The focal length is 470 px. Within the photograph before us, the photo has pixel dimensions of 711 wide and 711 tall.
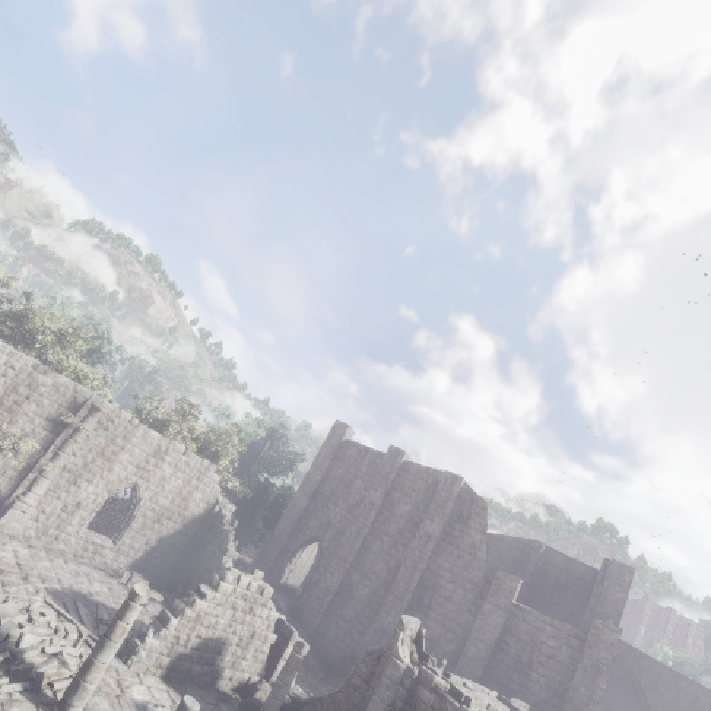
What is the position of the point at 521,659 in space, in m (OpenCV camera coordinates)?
(8.61, 15.98, 24.28)

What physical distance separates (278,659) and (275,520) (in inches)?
681

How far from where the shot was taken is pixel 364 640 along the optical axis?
89.1 feet

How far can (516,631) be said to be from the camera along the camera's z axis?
82.1 feet

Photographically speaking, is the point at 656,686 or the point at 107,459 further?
the point at 656,686

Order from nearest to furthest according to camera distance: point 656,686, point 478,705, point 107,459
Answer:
point 478,705 → point 107,459 → point 656,686

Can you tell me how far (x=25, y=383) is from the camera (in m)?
19.9

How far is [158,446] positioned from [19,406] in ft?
22.1

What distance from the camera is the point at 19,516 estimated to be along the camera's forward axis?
19.6m

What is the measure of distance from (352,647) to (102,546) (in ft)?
50.6

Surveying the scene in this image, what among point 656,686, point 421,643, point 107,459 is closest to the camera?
point 421,643

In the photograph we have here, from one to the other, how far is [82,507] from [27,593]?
6.69m

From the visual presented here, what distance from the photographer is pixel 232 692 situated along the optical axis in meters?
17.4

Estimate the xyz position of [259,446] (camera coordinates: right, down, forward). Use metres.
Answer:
(-9.50, 9.03, 44.66)

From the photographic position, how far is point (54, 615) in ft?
48.0

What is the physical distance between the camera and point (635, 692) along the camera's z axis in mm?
29463

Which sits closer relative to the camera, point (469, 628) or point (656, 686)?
point (469, 628)

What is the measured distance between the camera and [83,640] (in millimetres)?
13699

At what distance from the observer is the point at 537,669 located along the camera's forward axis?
23832 mm

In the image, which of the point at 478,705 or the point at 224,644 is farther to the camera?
the point at 224,644

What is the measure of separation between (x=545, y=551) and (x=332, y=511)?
16.3m

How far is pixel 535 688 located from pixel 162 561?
20577 millimetres

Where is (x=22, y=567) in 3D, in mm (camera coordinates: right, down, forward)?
(-13051, 8358, 17306)
